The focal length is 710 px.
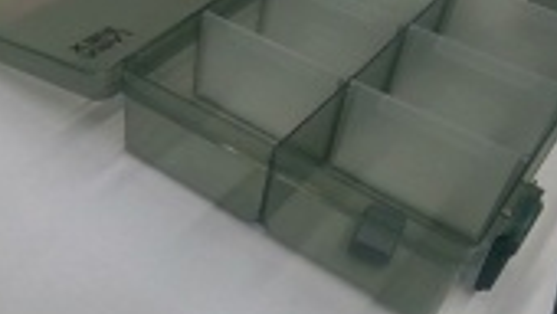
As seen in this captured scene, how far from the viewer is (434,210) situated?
269mm

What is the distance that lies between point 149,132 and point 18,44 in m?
0.080

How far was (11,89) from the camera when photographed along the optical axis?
0.949 feet

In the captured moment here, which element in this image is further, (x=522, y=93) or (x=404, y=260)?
(x=522, y=93)

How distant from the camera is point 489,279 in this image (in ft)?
0.800

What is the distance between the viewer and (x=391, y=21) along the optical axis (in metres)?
0.295

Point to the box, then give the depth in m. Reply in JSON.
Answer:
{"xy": [381, 96], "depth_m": 0.255}

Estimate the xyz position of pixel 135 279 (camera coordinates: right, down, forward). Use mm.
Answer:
(-48, 41, 233)

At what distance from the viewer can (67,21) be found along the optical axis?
0.324 metres

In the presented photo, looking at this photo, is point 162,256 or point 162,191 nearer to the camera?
point 162,256

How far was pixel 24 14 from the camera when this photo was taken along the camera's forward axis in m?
0.323

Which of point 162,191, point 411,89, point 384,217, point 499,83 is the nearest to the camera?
point 384,217

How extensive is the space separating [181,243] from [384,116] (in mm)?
83

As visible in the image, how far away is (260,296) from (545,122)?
0.414ft

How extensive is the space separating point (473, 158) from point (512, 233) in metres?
0.030

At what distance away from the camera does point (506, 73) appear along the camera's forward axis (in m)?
0.282

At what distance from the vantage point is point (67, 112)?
285 mm

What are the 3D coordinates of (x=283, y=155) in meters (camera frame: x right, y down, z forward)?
(0.001, 0.000, 0.227)
